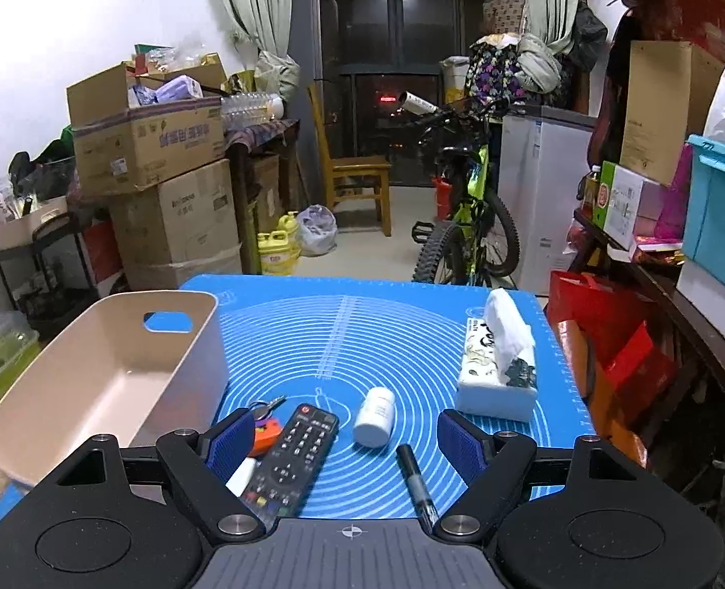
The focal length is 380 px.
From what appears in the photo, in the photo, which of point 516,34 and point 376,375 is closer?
point 376,375

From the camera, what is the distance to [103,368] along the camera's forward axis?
0.425 metres

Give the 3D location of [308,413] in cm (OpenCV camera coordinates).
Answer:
(-5.8, 12.8, 39.0)

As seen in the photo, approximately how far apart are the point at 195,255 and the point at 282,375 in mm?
844

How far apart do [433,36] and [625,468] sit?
3.359 m

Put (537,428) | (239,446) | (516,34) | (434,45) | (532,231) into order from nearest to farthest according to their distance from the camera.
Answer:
(239,446) → (537,428) → (532,231) → (516,34) → (434,45)

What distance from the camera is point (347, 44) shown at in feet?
8.720

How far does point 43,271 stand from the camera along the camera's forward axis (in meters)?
0.807

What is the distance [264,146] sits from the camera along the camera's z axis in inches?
65.71

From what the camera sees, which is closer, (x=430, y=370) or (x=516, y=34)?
(x=430, y=370)

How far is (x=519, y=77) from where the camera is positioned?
5.273ft

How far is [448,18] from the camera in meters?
2.464

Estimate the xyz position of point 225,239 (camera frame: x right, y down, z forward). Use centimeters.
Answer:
(-49.9, -20.8, 131.6)

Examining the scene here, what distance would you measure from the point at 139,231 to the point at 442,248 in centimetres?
88.9

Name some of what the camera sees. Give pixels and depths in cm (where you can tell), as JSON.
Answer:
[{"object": "chair", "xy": [354, 176]}, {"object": "orange key fob", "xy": [265, 435], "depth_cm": 35.9}, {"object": "white bottle", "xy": [375, 415], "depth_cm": 36.3}, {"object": "black marker", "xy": [414, 477], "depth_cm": 32.0}, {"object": "black remote", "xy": [298, 453], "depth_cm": 34.0}, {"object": "white charger", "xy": [241, 478]}]

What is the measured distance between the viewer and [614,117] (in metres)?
0.949

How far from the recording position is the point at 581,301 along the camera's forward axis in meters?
1.032

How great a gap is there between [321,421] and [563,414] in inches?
11.43
